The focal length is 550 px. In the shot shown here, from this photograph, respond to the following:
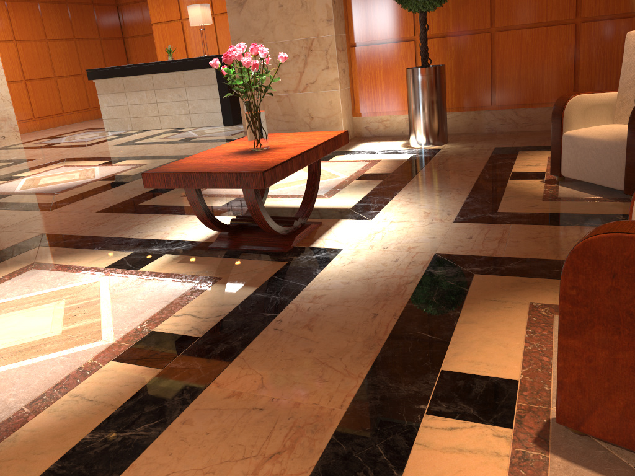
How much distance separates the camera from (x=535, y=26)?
5.55 meters

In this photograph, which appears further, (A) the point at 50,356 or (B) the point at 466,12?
(B) the point at 466,12

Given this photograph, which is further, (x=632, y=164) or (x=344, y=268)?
(x=632, y=164)

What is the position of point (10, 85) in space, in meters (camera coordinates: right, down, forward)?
(-6.30, -2.68, 11.27)

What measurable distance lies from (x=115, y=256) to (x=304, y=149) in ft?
4.29

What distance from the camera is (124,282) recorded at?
2.85m

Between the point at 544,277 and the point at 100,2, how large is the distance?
45.4 ft

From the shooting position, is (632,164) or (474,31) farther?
(474,31)

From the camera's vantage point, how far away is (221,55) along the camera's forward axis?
8.76m

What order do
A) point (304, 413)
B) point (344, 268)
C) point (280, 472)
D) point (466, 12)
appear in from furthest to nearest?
point (466, 12)
point (344, 268)
point (304, 413)
point (280, 472)

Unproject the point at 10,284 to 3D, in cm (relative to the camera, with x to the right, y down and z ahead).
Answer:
(-167, 37, 299)

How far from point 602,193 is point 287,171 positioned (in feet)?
6.86

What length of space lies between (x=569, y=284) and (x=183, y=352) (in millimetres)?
1407

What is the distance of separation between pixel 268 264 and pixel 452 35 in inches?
161

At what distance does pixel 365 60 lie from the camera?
631 centimetres

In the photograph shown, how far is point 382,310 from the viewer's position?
226 cm

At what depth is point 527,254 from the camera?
2.67 meters

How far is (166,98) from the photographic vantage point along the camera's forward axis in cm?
952

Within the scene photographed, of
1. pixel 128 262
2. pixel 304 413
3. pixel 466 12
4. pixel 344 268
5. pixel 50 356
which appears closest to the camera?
pixel 304 413

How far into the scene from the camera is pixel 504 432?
150 centimetres

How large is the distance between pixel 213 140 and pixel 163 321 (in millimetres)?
5587

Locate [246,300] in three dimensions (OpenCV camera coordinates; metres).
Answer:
(-0.32, 0.38, 2.49)

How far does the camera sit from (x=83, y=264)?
10.4 ft
